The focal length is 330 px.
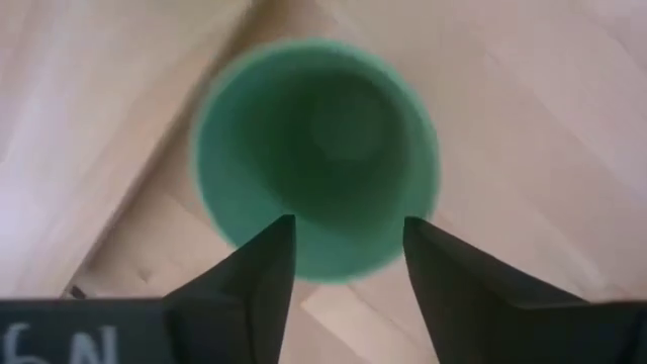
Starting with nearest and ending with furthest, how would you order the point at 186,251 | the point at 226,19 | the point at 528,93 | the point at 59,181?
the point at 226,19
the point at 528,93
the point at 59,181
the point at 186,251

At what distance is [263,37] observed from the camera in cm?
21.5

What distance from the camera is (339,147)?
0.215m

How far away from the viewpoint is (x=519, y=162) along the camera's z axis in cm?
21.3

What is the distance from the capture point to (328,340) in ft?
0.949

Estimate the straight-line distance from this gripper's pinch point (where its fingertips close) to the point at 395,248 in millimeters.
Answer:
17

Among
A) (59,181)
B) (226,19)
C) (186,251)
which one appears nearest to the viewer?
(226,19)

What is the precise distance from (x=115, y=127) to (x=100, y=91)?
23 mm

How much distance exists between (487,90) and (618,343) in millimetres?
194

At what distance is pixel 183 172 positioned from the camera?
0.259 meters

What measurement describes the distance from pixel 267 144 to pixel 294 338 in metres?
0.202

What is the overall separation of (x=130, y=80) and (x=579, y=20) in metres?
0.263

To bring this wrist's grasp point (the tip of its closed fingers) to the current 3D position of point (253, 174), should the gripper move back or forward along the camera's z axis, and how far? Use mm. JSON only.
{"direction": "forward", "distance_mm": 43}

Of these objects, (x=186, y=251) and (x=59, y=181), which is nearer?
(x=59, y=181)

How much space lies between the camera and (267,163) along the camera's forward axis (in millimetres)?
170

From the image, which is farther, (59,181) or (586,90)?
(59,181)

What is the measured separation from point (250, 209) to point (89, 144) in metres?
0.150

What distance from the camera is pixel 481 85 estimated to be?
0.203 metres

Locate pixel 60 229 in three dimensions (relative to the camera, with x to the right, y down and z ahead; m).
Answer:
(-0.196, 0.034, 0.242)

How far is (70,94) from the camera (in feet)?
0.677

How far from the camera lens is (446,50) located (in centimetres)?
19.9

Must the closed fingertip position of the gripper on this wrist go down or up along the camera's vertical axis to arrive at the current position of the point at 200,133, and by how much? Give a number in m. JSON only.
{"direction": "up", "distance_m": 0.035}

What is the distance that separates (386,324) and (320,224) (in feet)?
0.534

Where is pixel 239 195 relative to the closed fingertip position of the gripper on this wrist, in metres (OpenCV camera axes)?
(-0.046, -0.013, 0.027)

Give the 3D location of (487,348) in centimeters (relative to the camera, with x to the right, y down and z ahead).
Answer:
(3.1, 3.2, 6.2)

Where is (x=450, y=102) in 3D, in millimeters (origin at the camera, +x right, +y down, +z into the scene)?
(81, -52, 209)

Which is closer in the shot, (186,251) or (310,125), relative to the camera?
(310,125)
